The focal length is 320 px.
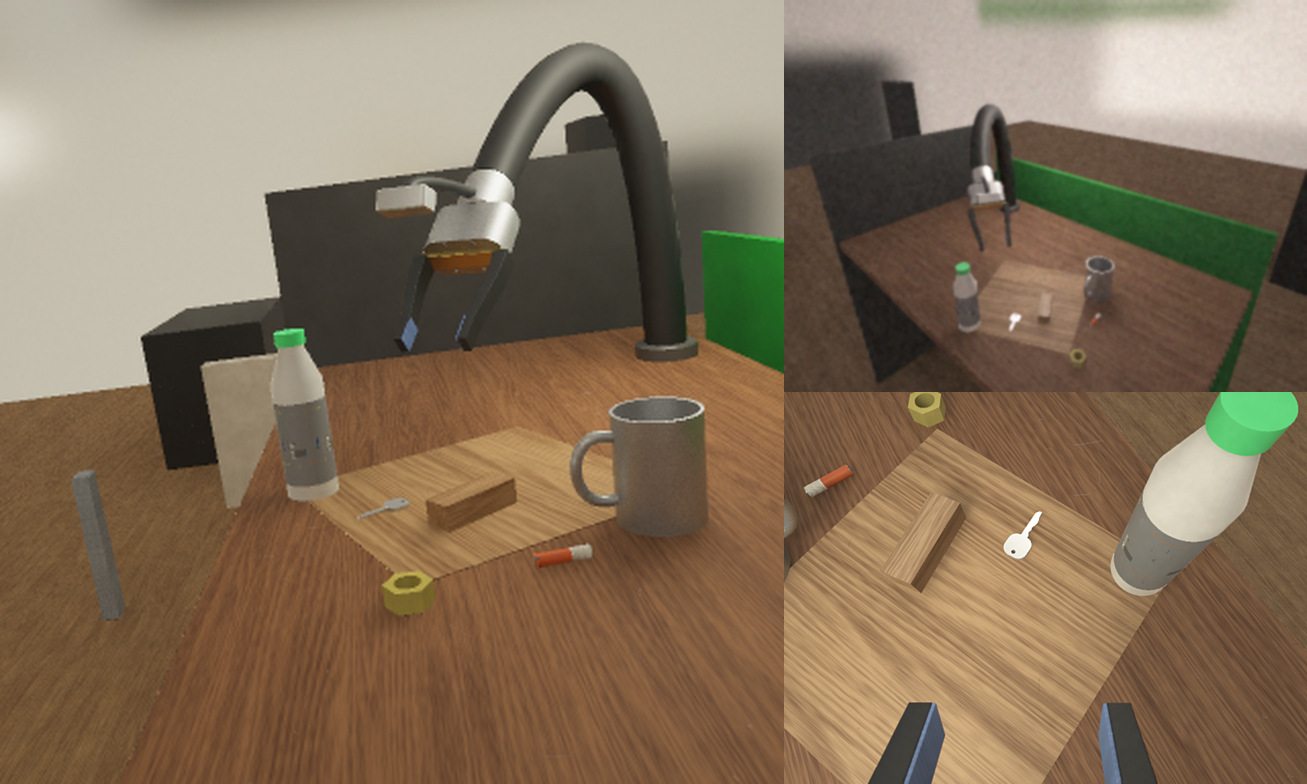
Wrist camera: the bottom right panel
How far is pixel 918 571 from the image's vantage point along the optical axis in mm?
258

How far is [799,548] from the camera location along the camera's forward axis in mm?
292

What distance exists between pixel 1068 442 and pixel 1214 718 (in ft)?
0.941

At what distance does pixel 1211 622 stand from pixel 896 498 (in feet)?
1.015

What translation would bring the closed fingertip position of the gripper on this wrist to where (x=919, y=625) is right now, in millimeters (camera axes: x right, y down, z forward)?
(-96, -21, 141)

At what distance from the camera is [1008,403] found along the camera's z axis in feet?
1.150

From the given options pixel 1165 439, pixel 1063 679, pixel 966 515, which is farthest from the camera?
pixel 1165 439

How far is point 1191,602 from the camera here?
0.275m

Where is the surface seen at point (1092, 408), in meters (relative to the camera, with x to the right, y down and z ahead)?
(0.051, -0.197, 0.349)

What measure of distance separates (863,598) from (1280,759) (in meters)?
0.352

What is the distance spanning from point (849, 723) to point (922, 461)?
245 mm

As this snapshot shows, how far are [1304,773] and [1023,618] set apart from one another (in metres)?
0.236

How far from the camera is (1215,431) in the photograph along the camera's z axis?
13.2 cm

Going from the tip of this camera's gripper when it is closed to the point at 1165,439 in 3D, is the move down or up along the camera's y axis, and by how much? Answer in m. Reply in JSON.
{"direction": "up", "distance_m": 0.631}

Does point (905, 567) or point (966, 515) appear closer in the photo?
point (905, 567)

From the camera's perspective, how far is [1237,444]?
0.130 metres

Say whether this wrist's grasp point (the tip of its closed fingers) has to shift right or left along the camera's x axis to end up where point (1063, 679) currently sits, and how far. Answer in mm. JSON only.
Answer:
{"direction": "right", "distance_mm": 24}

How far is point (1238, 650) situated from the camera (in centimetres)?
26.2

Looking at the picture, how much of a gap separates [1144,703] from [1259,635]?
0.375ft

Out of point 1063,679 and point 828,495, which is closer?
point 1063,679

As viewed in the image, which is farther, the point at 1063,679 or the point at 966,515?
the point at 966,515

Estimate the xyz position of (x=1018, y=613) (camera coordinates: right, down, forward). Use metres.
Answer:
(-0.023, 0.022, 0.270)

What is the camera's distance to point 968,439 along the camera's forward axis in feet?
1.095

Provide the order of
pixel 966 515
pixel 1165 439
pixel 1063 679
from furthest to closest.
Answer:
pixel 1165 439 > pixel 966 515 > pixel 1063 679

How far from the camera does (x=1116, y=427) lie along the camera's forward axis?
339 mm

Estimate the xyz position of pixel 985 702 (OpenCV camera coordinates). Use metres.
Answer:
(-0.046, 0.088, 0.247)

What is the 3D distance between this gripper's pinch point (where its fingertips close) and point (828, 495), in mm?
308
